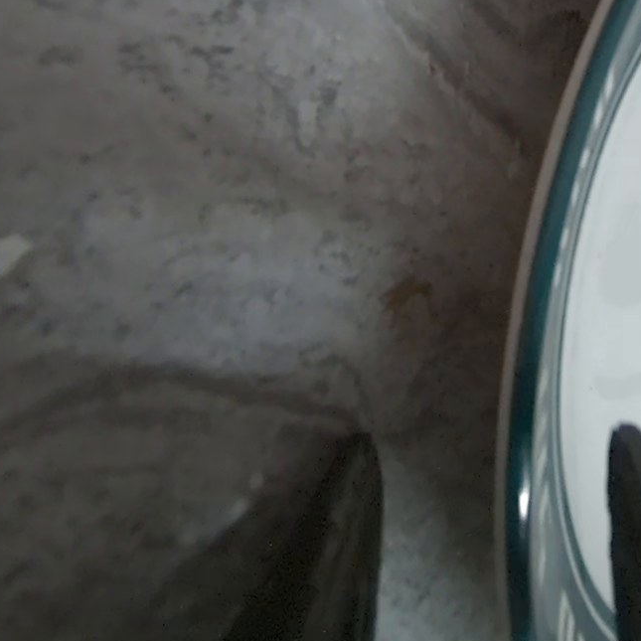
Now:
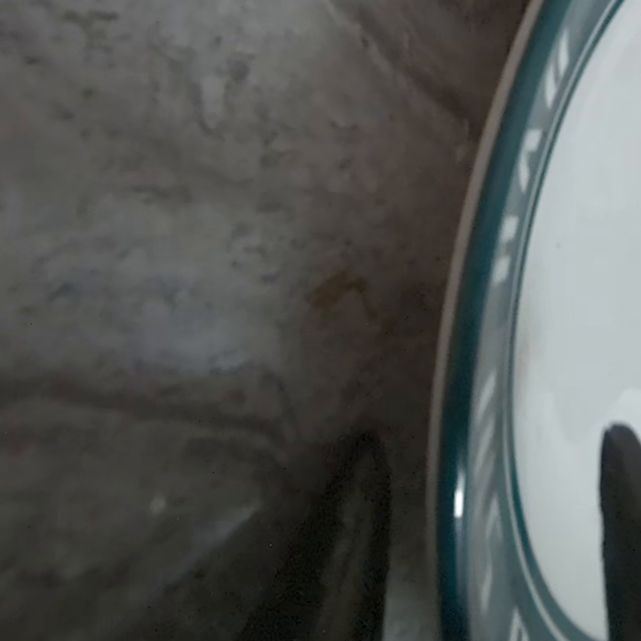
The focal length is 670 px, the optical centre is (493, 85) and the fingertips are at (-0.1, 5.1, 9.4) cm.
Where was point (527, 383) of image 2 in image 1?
[572, 381]
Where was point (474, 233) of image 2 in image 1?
[539, 244]
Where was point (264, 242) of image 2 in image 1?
[347, 249]
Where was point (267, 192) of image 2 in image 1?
[350, 203]
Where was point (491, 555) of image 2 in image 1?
[544, 536]
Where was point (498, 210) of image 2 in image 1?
[559, 223]
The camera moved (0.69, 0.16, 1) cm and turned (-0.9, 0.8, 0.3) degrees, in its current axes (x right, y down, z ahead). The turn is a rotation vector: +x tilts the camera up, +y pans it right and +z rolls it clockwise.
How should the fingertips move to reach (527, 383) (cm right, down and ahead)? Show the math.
Match in image 1: (572, 381)
Lens distortion: small
Corrected for the turn = (572, 381) rotated by (0.9, -0.8, -0.3) degrees = (564, 368)
Disparity in x = 564 - 527 = 37 px
Pixels from centre = 564 - 493 = 71 px
Depth = (focal length * move right - pixels from centre * move ahead) / disparity = (670 * 0.69 - 71 * 1) / 37 = (462.3 - 71) / 37 = 391.3 / 37 = 10.6 cm
Right of the camera ~ 0.6 cm
Down from the camera ~ 4.4 cm
From the fingertips = (right, down, depth) - fingertips = (0.6, 4.4, 10.6) - (-0.1, 5.1, 9.4) = (0.7, -0.7, 1.2) cm
Between the fingers? maybe
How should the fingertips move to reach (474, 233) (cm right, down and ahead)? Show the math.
Match in image 1: (539, 244)
Lens distortion: small
Corrected for the turn = (539, 244) rotated by (0.9, -0.8, -0.3) degrees = (530, 233)
Disparity in x = 530 - 474 = 56 px
Pixels from centre = 530 - 493 = 37 px
Depth = (focal length * move right - pixels from centre * move ahead) / disparity = (670 * 0.69 - 37 * 1) / 56 = (462.3 - 37) / 56 = 425.3 / 56 = 7.6 cm
Right of the camera = (x - centre x) * depth / focal length = (474 - 493) * 7.6 / 670 = -0.2 cm
Down from the camera = (y - centre y) * depth / focal length = (233 - 85) * 7.6 / 670 = 1.7 cm
From the fingertips = (right, down, depth) - fingertips = (-0.2, 1.7, 7.6) - (-0.1, 5.1, 9.4) = (-0.1, -3.4, -1.8) cm
Between the fingers? no
